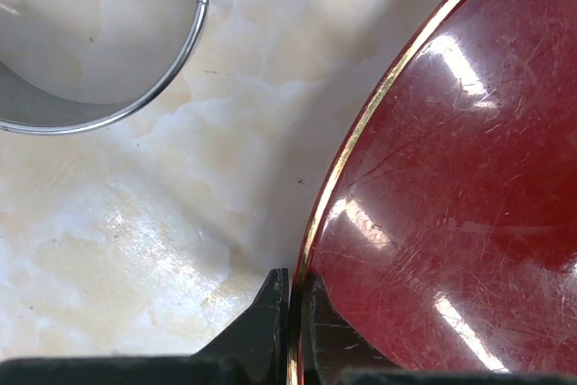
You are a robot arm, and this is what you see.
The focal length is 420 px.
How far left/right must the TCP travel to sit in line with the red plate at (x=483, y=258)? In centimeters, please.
6.8 right
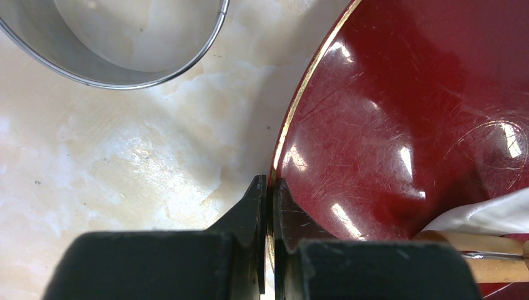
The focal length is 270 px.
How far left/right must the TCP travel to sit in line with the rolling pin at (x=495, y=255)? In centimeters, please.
12.8 right
